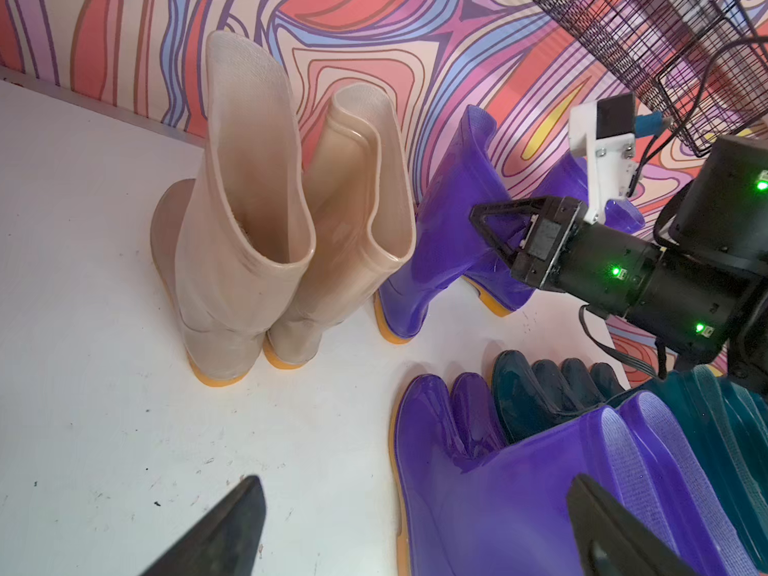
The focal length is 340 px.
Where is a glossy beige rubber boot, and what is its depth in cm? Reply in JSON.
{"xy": [231, 222], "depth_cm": 16.1}
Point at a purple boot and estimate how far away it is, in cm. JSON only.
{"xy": [487, 552], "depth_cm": 29.3}
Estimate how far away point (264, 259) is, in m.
0.164
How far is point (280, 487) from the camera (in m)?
0.355
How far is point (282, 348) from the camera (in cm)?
36.4
